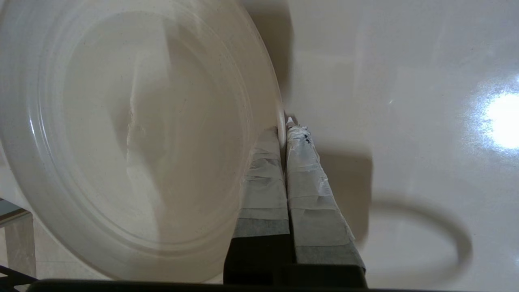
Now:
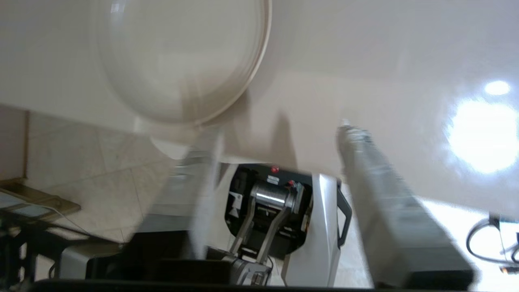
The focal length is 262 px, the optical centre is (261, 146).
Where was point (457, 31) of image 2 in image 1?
out of view
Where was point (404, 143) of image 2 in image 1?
out of view
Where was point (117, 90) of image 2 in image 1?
[52, 186]
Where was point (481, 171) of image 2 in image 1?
out of view
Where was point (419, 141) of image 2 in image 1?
out of view
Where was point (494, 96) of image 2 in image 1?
out of view
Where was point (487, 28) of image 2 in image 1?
out of view
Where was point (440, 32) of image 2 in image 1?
out of view
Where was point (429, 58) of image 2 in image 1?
out of view
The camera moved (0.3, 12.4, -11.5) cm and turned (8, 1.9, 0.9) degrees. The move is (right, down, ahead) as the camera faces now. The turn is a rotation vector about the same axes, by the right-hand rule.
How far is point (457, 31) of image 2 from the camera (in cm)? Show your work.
Same point in image 1: out of view, so can't triangulate
Depth by eye ~ 19.7 cm
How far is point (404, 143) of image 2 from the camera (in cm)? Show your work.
Same point in image 1: out of view, so can't triangulate
Depth by eye ~ 21.6 cm
